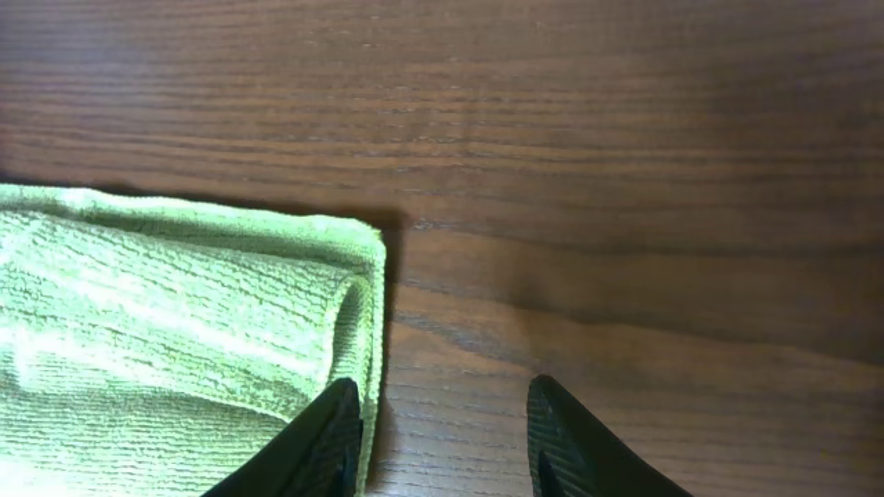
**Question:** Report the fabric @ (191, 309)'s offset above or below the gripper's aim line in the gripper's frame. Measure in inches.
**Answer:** Shift 0.8 inches down.

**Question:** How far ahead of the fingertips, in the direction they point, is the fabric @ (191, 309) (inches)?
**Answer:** About 2.8 inches, forward only.

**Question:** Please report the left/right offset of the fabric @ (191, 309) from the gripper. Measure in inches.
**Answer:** Maybe 3.7 inches left.

